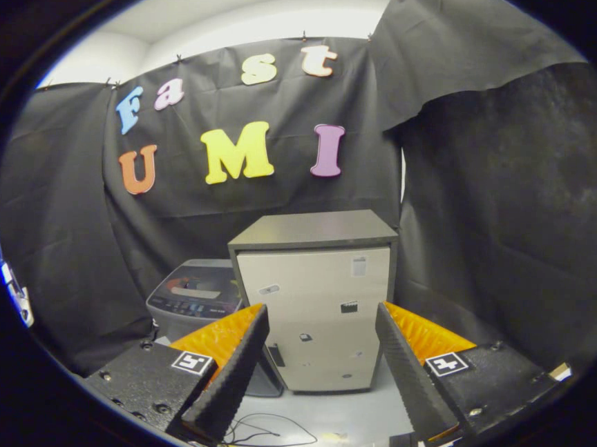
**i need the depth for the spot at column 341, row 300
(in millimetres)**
481 millimetres.

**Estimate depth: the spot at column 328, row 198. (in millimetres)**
1148 millimetres.

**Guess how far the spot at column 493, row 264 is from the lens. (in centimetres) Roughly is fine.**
45 centimetres.

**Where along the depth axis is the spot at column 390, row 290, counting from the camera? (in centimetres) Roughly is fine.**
47 centimetres.

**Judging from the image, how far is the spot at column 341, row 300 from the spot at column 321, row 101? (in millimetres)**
1031 millimetres.

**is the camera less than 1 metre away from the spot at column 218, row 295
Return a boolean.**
True

